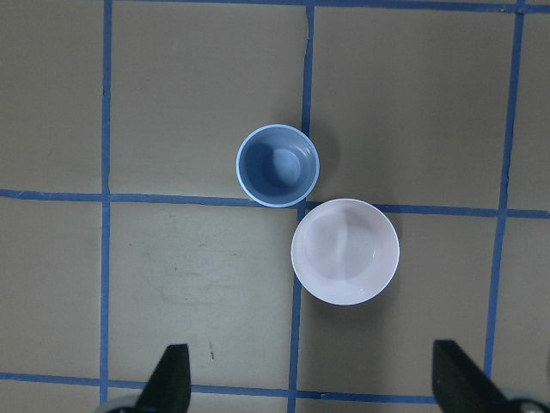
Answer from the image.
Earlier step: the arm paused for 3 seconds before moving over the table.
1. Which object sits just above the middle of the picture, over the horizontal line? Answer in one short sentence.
It is a blue cup.
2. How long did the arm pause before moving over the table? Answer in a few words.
3 seconds
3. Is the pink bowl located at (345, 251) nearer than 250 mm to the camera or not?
no
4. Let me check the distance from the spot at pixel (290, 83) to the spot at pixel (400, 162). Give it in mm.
161
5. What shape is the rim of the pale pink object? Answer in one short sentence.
Its rim is round.
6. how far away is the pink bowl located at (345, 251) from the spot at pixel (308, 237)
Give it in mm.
48
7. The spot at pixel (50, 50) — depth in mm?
477
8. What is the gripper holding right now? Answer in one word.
Nothing
